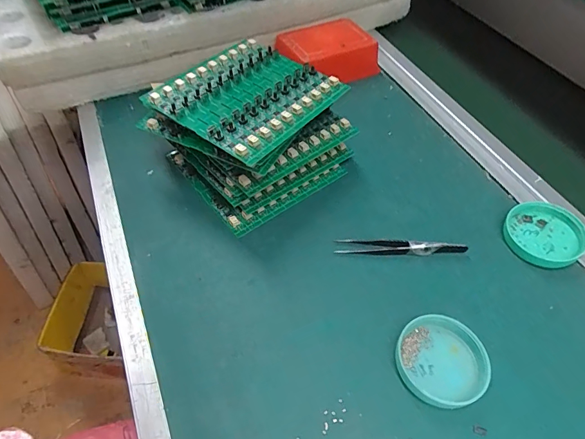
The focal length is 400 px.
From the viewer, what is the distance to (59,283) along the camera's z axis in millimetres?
1059

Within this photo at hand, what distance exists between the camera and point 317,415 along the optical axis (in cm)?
27.3

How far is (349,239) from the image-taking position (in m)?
0.362

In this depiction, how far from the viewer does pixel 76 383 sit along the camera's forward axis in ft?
3.233

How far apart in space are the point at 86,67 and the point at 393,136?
364 millimetres

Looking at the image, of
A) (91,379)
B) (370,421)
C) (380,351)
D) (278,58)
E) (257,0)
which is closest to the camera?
(370,421)

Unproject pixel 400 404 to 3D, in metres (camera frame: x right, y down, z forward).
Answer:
(0.076, 0.130, 0.277)

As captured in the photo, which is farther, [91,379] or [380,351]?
[91,379]

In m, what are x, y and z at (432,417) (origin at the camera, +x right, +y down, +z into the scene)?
(0.097, 0.137, 0.273)

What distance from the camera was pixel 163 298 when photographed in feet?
1.070

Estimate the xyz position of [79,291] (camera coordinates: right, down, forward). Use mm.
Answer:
(-557, 187, 1033)

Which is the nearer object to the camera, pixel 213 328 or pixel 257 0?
pixel 213 328

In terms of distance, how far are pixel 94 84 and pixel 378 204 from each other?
0.359 metres

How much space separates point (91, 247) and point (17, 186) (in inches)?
9.19

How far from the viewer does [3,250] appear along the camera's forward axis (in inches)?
35.51

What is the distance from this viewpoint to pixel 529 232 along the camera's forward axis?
1.229 feet

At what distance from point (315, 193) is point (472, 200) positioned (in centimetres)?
16.1

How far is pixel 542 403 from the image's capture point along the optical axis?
0.923 feet

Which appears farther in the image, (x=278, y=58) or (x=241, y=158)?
(x=278, y=58)

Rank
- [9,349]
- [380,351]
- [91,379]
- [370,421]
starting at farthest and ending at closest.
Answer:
1. [9,349]
2. [91,379]
3. [380,351]
4. [370,421]

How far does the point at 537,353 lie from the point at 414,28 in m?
0.542

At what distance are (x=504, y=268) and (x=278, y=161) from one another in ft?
0.736

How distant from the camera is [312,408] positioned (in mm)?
276
